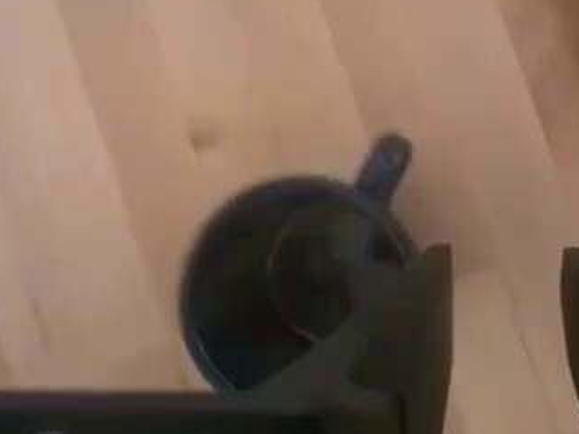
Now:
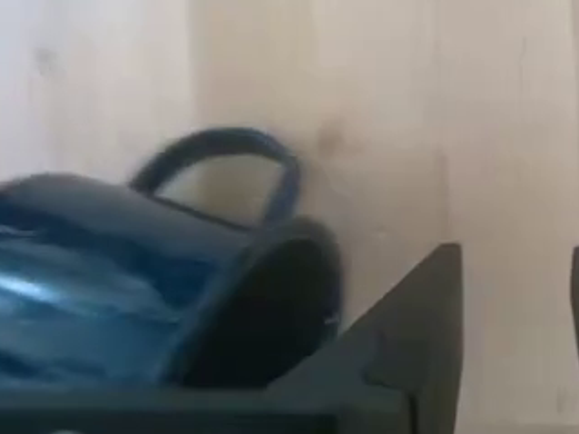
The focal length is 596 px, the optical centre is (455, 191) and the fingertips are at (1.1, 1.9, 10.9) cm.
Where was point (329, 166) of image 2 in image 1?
[203, 152]
